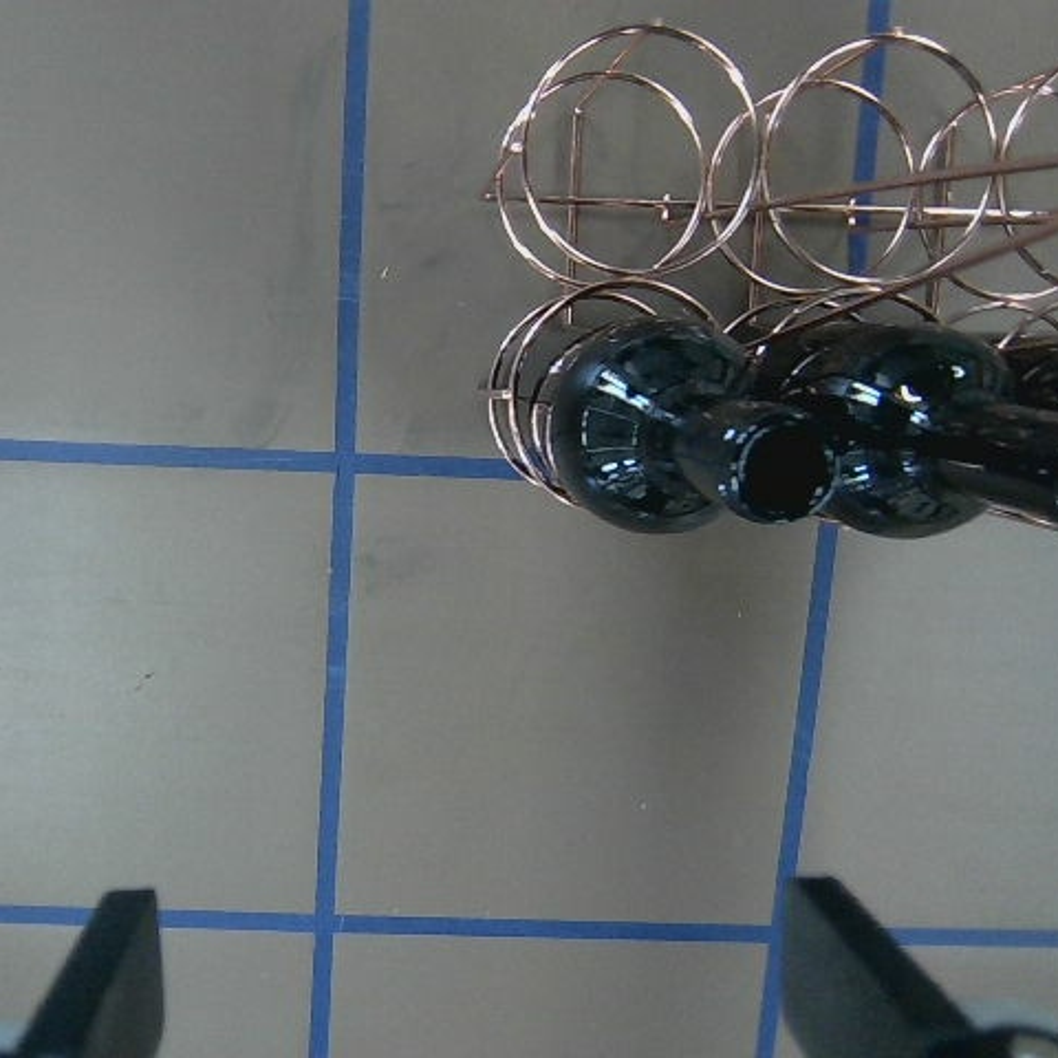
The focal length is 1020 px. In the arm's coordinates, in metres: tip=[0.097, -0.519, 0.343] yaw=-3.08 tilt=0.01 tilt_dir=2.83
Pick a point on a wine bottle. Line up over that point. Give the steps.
Wine bottle: pixel (655, 430)
Where the gripper would land: (407, 580)
Offset right in the image ≈ 0.072 m
Offset up in the image ≈ 0.072 m
Image right, in the arm's axes = (cos(yaw), sin(yaw)) = (cos(-3.08), sin(-3.08)) = (-0.998, -0.062)
Image up, in the arm's axes = (-sin(yaw), cos(yaw)) = (0.062, -0.998)
Move = offset right * image right + offset up * image up = 0.072 * (-0.998, -0.062) + 0.072 * (0.062, -0.998) = (-0.067, -0.076) m
Goal = tip + move = (0.097, -0.519) + (-0.067, -0.076) = (0.030, -0.595) m
Distance to move = sqrt((-0.067)^2 + (-0.076)^2) = 0.101 m
Lined up to begin with (within 0.02 m)? 0.101 >= 0.02, so no
